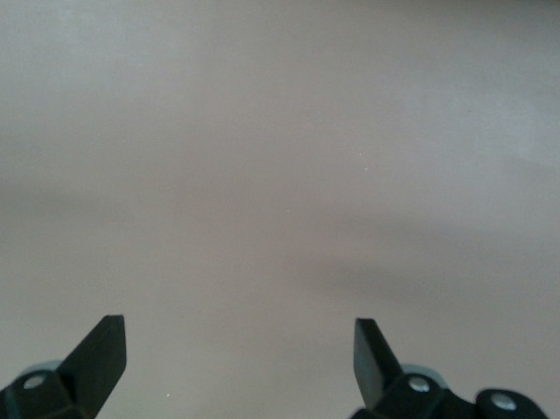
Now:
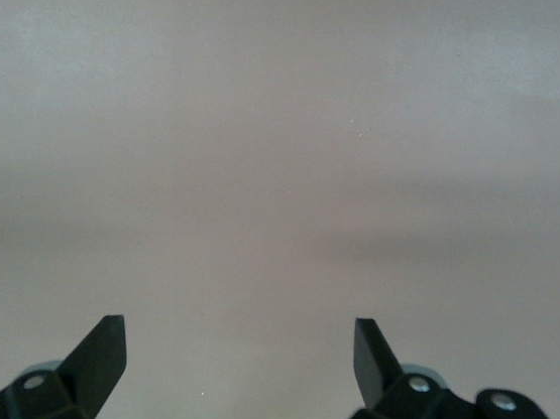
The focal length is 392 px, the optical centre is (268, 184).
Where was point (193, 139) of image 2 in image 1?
[206, 145]
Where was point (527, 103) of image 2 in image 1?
[524, 166]
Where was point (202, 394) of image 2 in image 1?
[167, 395]
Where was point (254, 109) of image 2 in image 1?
[270, 127]
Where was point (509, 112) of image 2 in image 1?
[506, 172]
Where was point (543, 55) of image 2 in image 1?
[546, 125]
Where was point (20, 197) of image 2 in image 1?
[25, 172]
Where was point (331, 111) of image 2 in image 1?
[342, 141]
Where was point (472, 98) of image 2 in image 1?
[475, 153]
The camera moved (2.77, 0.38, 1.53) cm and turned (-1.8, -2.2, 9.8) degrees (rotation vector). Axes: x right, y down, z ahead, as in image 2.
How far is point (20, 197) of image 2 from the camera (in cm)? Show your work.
Same point in image 1: (25, 172)
Lens distortion: small
Without the rotation = (25, 172) rotated by (1.8, 2.2, -9.8) degrees = (46, 199)
Parallax in x = 46 - 20 = 26 px
Pixels from centre = 46 - 268 = -222 px
Depth = (focal length * move right - pixels from centre * move ahead) / parallax = (392 * 2.77 - (-222) * 1.53) / 26 = (1085.84 - (-339.66)) / 26 = 1425.5 / 26 = 54.8 cm
